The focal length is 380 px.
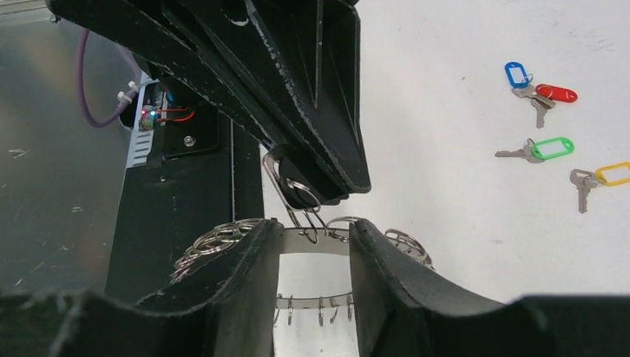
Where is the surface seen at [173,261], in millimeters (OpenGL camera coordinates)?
(-146, -87, -387)

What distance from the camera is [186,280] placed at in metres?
0.09

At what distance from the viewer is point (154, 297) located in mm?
75

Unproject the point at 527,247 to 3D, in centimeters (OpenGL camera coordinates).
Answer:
(20.8, -6.8, -36.2)

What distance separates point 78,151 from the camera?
48.6 centimetres

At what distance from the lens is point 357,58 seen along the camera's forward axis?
161mm

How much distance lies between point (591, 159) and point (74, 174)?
2.006 feet

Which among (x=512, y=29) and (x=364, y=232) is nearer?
(x=364, y=232)

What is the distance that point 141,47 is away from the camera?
0.13 m

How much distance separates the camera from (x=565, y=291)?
337 millimetres

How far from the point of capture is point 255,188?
0.43 meters

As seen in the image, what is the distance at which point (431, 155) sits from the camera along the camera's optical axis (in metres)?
0.43

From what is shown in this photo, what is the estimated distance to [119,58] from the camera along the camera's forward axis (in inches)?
23.03

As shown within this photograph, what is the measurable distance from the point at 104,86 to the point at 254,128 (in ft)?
1.67

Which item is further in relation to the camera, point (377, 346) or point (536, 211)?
point (536, 211)

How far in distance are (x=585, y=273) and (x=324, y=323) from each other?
24.8 centimetres

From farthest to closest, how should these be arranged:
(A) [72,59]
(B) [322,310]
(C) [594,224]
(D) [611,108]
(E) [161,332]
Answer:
(A) [72,59] > (D) [611,108] > (C) [594,224] > (B) [322,310] > (E) [161,332]

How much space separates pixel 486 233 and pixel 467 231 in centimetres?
1.9

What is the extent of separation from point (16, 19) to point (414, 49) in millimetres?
699

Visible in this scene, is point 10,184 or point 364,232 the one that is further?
point 10,184

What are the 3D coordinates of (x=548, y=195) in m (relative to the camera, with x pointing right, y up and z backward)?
(0.247, -0.018, -0.391)

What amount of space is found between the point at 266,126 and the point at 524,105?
0.43 m

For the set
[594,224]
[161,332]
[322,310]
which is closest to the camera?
[161,332]
